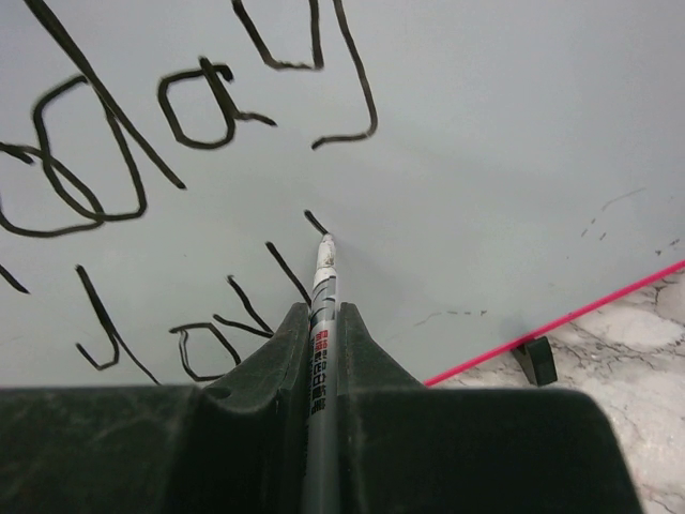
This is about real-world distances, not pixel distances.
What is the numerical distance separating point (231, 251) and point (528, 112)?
14.2cm

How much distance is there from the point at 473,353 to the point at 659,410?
0.113m

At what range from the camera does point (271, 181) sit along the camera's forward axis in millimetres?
172

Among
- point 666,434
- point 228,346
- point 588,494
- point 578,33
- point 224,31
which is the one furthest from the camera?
point 666,434

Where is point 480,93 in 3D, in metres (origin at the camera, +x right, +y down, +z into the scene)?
(0.055, -0.068, 0.172)

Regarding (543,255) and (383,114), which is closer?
(383,114)

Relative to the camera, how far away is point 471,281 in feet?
0.737

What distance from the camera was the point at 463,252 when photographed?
213mm

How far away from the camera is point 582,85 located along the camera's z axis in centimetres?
17.9

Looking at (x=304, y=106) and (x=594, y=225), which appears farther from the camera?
(x=594, y=225)

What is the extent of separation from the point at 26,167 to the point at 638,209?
11.15 inches

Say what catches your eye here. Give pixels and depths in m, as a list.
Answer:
- grey marker (322, 322): 0.130 m

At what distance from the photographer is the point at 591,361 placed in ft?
0.860

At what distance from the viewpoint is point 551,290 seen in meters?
0.241

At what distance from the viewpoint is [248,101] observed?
0.154 meters

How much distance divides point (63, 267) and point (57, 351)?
48 millimetres

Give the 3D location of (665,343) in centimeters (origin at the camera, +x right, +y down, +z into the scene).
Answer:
(19.8, 5.2, 25.7)

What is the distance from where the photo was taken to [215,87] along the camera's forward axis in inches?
5.87
